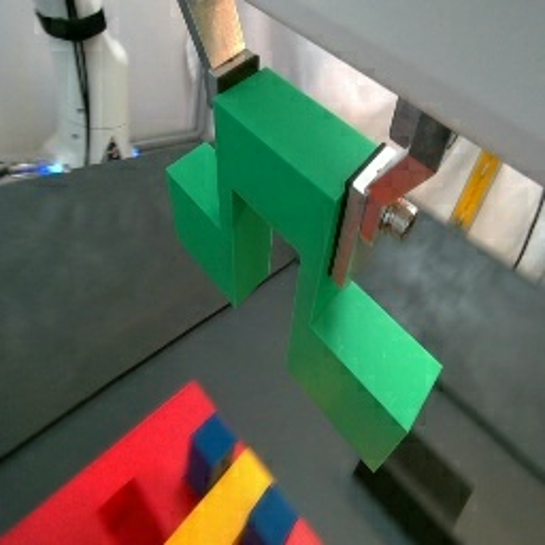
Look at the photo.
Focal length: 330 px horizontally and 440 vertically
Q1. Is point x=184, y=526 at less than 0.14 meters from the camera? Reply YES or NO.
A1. NO.

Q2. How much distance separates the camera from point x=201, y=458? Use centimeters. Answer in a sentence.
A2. The depth of point x=201, y=458 is 28.6 centimeters.

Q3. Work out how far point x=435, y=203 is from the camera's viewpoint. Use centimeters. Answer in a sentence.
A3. The camera is separated from point x=435, y=203 by 68.2 centimeters.

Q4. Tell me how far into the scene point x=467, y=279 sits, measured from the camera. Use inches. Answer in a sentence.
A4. The distance from the camera to point x=467, y=279 is 23.2 inches.

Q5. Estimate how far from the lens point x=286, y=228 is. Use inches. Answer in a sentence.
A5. From the lens, point x=286, y=228 is about 5.2 inches away.

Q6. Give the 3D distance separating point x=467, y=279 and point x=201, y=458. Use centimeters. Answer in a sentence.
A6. Point x=201, y=458 lies at a distance from point x=467, y=279 of about 52.6 centimeters.

